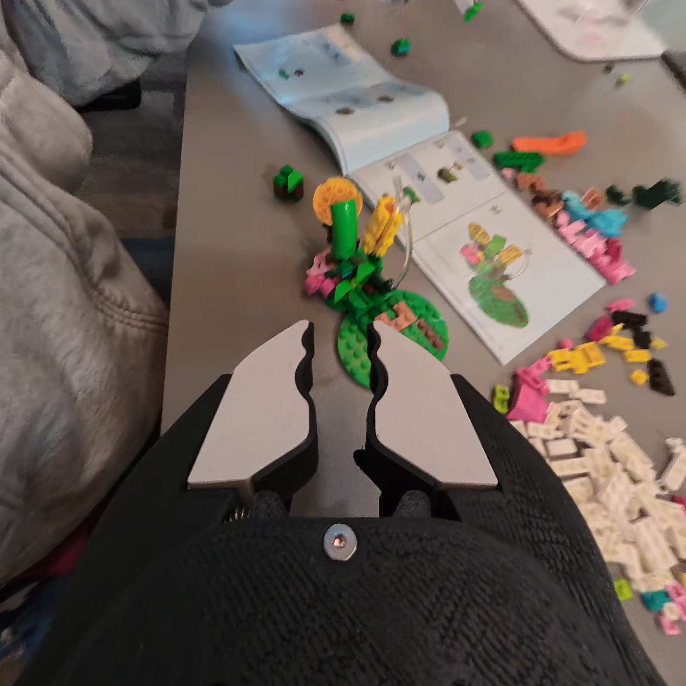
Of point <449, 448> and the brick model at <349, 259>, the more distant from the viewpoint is the brick model at <349, 259>.
